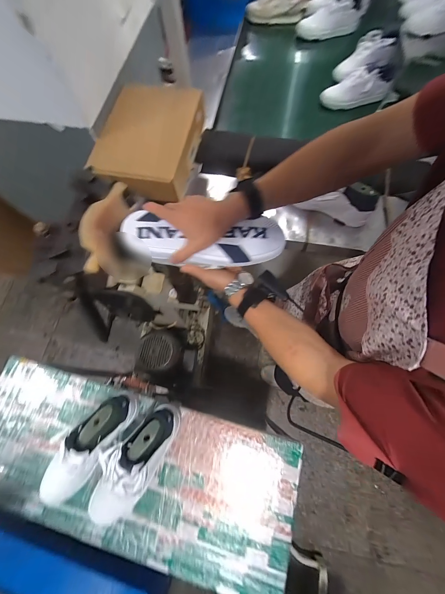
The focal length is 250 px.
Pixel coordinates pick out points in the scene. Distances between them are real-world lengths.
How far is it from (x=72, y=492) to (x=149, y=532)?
0.666 ft

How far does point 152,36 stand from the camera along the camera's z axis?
77.2 centimetres

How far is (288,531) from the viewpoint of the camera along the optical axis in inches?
21.51

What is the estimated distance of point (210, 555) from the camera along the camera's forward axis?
1.783 ft

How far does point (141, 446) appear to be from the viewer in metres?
0.52

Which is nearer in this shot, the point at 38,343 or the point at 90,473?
the point at 90,473

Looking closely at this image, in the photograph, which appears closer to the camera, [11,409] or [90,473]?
[90,473]

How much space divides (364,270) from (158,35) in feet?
3.08

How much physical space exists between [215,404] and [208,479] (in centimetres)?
64.6

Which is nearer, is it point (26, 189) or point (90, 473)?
point (90, 473)

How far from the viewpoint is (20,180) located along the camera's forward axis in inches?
34.80

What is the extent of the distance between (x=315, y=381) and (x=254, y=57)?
4.695 feet

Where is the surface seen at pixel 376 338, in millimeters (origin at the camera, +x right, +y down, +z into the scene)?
(170, 46, 272)

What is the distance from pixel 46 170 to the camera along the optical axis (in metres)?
0.82

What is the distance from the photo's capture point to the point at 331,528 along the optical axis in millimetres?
1107

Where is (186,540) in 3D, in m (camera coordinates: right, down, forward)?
(-0.081, 0.546, 0.555)

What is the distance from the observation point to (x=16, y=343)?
57.43 inches

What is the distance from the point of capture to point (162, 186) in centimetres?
67.3

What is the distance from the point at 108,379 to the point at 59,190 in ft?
2.85

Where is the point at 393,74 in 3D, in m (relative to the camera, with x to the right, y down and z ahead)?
(0.640, -0.832, 0.922)

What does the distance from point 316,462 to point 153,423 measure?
1.04m

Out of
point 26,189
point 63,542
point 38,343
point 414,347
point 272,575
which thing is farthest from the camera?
point 38,343

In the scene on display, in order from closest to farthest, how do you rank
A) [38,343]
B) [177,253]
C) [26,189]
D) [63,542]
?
[177,253]
[63,542]
[26,189]
[38,343]
